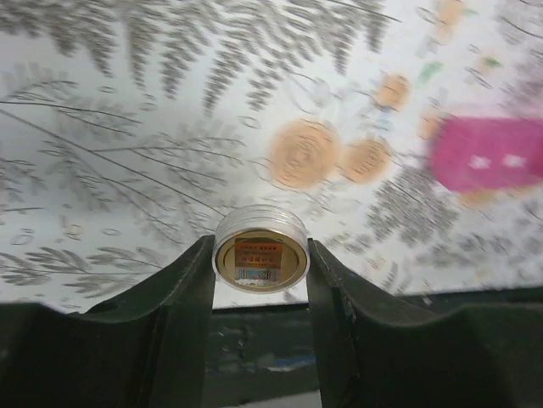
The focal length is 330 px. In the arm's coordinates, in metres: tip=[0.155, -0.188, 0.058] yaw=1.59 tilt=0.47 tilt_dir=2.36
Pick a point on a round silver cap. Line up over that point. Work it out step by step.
Round silver cap: pixel (260, 252)
Spot straight below the gripper: (261, 247)
Gap right in the image ≈ -0.006 m
Gap up in the image ≈ 0.010 m
Image right, in the arm's axes = (cos(yaw), sin(yaw)) = (cos(1.59), sin(1.59)) = (-0.019, 1.000)
Image up, in the arm's axes = (-sin(yaw), cos(yaw)) = (-1.000, -0.019)
Move = gap right × image right + gap up × image up = -0.006 × (-0.019, 1.000) + 0.010 × (-1.000, -0.019) = (-0.010, -0.006) m
New position = tip + move = (0.155, -0.188) + (-0.010, -0.006) = (0.145, -0.194) m
Distance to move = √((-0.010)² + (-0.006)²) = 0.012 m
Lined up to begin with (within 0.02 m)? 0.012 < 0.02, so yes
